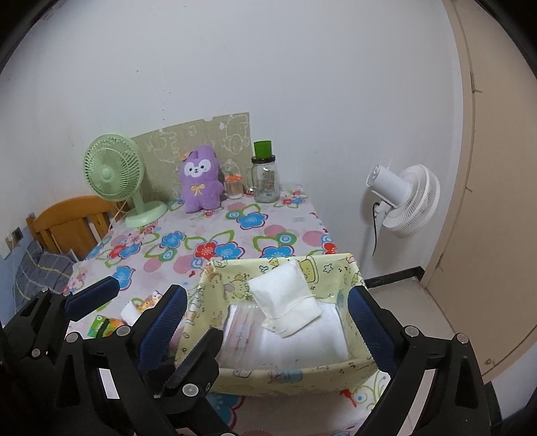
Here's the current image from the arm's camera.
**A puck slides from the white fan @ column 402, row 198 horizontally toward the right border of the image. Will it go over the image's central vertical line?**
No.

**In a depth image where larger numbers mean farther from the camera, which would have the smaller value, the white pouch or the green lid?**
The white pouch.

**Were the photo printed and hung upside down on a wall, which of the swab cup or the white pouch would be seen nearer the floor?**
The swab cup.

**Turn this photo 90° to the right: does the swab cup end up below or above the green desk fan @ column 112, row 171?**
Below.

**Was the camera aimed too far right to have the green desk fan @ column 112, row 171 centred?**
Yes.

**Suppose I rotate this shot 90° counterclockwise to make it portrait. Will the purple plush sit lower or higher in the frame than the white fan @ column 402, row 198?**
Lower.

